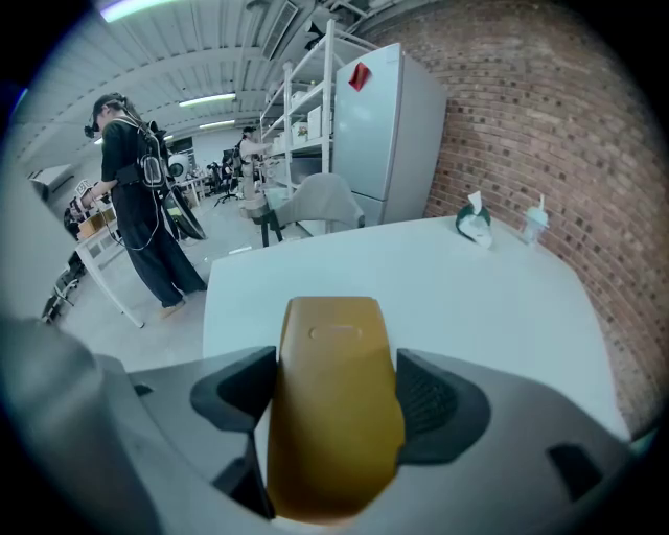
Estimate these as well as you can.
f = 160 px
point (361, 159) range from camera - 84.0 cm.
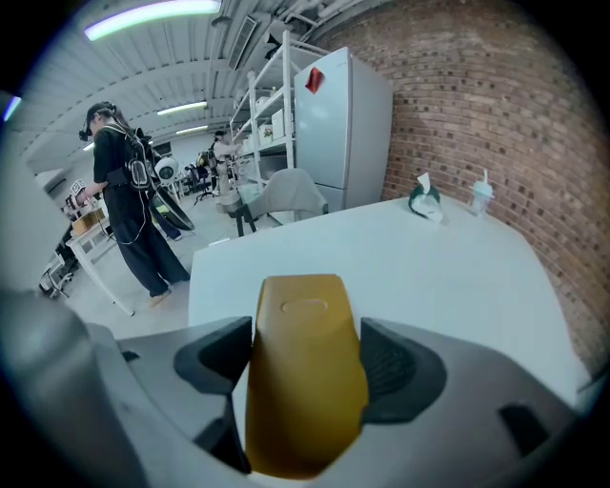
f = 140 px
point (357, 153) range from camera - 79.7 cm.
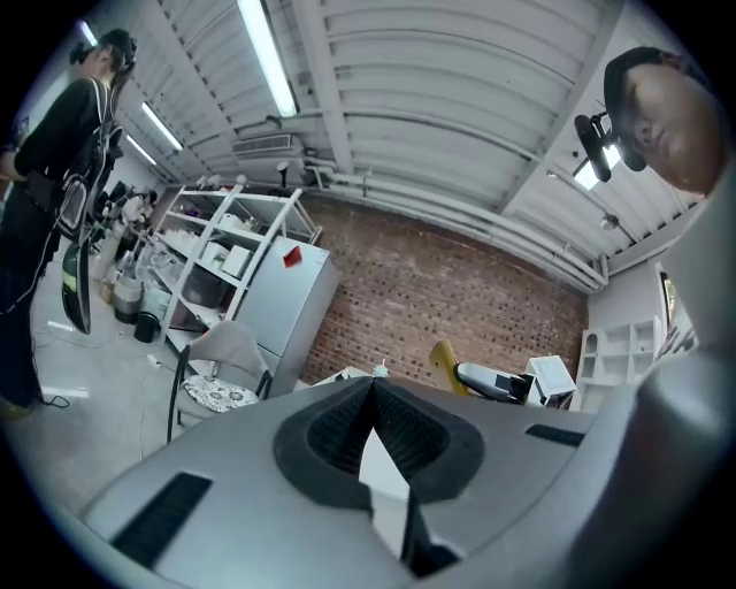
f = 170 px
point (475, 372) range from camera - 21.4 cm.
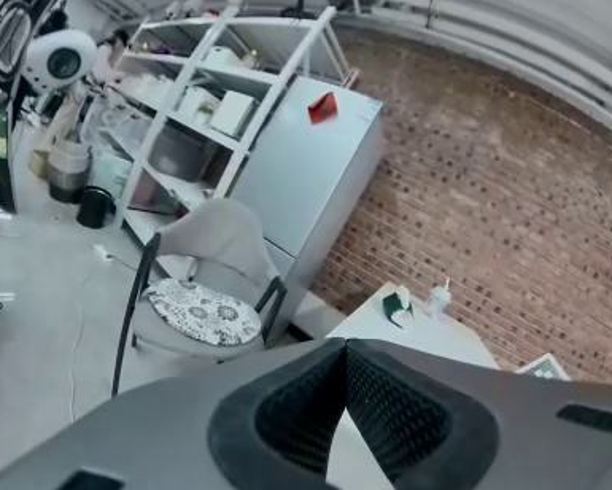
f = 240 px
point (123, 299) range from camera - 126.9 cm.
